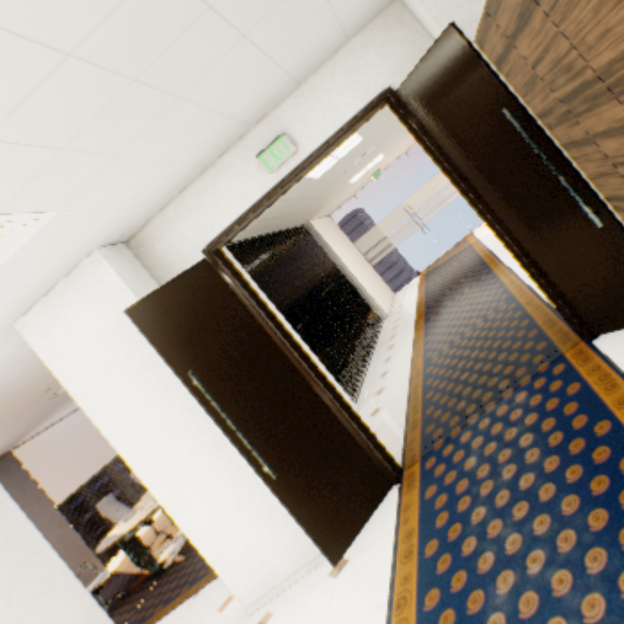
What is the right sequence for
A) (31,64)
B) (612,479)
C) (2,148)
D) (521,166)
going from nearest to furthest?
(31,64) < (2,148) < (612,479) < (521,166)

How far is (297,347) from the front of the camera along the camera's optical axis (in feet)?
16.0

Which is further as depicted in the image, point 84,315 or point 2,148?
point 84,315

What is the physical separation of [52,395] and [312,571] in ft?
20.8

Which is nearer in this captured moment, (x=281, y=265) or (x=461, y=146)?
(x=461, y=146)

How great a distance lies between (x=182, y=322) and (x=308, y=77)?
2.16 m

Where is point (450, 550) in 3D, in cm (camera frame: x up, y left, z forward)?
(-136, -82, 344)

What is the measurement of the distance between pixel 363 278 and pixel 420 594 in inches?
452

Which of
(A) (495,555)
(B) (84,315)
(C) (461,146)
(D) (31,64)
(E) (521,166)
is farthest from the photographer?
(B) (84,315)

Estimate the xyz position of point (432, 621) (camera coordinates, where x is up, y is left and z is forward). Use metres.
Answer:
(-1.54, -0.63, 3.04)

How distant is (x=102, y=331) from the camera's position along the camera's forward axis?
15.4ft

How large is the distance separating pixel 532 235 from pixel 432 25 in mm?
1695

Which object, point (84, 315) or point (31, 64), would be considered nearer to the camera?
point (31, 64)

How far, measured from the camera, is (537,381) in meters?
4.42

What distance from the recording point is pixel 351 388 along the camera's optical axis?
895 cm

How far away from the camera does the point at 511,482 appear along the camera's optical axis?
3.53 metres

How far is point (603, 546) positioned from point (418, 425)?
3090mm

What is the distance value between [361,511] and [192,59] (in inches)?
139

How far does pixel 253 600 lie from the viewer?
490 centimetres

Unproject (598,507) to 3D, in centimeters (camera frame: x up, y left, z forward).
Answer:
(-93, -138, 276)

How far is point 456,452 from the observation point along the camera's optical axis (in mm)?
4482

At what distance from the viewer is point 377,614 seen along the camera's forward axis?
3504 mm

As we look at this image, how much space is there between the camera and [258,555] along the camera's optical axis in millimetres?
4809
